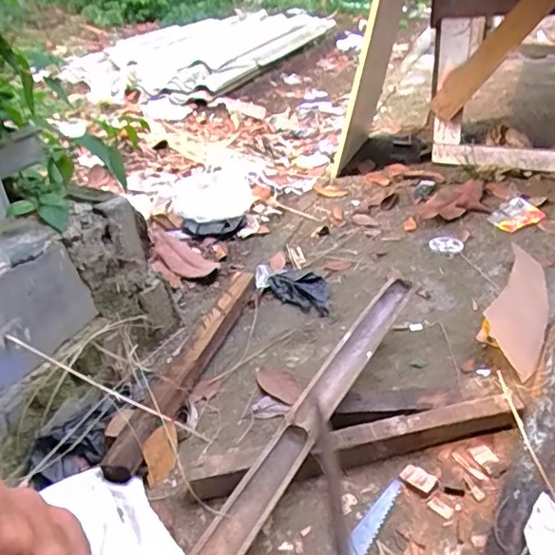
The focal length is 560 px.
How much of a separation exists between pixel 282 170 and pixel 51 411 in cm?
144.6

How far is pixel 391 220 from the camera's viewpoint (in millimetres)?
1850

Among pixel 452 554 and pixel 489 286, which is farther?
pixel 489 286

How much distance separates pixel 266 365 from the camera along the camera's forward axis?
1298 millimetres

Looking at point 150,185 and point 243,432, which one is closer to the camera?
point 243,432

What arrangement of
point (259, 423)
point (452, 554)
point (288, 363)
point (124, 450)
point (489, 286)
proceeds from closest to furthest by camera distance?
point (452, 554), point (124, 450), point (259, 423), point (288, 363), point (489, 286)

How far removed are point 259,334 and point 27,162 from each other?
685 mm

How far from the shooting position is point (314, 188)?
2.11 m

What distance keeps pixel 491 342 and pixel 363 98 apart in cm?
112.6

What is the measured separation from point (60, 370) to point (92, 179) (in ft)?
3.83

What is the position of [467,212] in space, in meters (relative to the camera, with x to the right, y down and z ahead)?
(0.628, -0.216, 1.848)

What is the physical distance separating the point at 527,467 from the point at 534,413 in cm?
12.4

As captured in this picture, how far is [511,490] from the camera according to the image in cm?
90.1

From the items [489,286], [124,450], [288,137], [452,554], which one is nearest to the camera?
[452,554]

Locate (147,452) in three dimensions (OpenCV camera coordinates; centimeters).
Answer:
(-24.0, 32.4, 103.0)

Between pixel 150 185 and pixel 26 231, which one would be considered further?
pixel 150 185

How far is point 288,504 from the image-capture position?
975mm

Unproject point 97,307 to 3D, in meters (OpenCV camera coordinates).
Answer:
(-0.400, 0.067, 1.241)

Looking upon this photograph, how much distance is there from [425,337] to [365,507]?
0.50 metres

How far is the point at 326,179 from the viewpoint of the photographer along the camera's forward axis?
7.155ft

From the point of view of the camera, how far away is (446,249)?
166.2cm

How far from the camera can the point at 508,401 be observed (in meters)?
1.04

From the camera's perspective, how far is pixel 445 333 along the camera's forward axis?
4.371 feet
